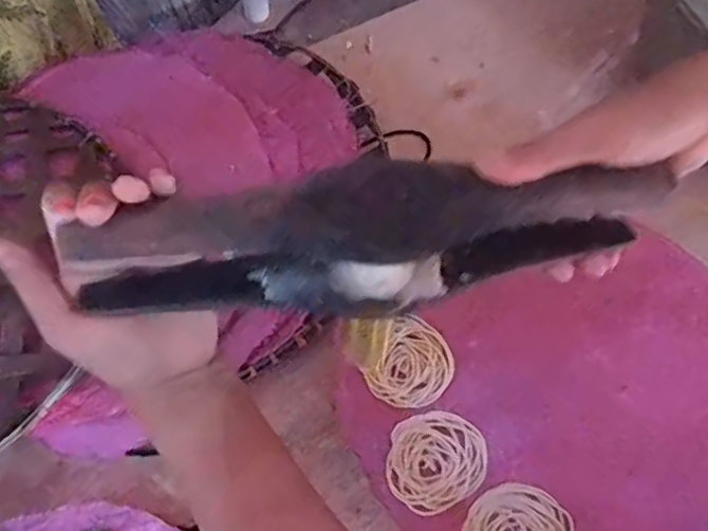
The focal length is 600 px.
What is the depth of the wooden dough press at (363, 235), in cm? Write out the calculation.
Opposite edges: (76, 300), (674, 174)
True span: about 32.8 cm
Span in pixels = sqrt((674 - 76)^2 + (300 - 174)^2) = 611 px
Distance = focal length * true span / span in pixels = 600 * 32.8 / 611 = 32.2 cm
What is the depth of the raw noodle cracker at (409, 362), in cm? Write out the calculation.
Opposite edges: (436, 329), (390, 405)
True span: about 7.2 cm
Span in pixels = sqrt((436 - 390)^2 + (405 - 329)^2) = 89 px
Distance = focal length * true span / span in pixels = 600 * 7.2 / 89 = 48.5 cm
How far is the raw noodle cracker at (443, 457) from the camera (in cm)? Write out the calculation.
Opposite edges: (435, 410), (435, 515)
True span: about 8.0 cm
Span in pixels = 515 - 410 = 105 px
Distance = focal length * true span / span in pixels = 600 * 8.0 / 105 = 45.7 cm
